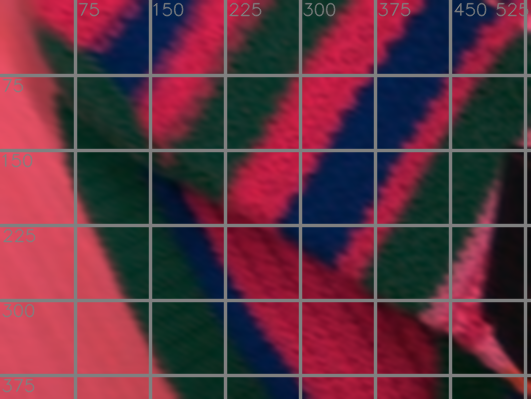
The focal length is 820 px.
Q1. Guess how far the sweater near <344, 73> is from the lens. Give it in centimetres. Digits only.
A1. 18.9

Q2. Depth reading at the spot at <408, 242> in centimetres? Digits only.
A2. 17.3

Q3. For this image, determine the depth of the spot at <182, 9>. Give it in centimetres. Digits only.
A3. 18.5

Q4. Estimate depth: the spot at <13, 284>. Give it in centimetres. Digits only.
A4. 18.9

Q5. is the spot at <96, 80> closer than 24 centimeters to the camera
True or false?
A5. True

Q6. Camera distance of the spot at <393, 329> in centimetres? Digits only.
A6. 19.2

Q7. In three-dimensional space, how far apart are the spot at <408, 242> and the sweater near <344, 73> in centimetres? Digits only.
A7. 4.2

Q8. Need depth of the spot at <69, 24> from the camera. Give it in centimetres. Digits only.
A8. 18.0

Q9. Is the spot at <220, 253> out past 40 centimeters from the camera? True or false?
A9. False

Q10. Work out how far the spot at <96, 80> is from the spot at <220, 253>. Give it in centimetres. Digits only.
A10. 5.0

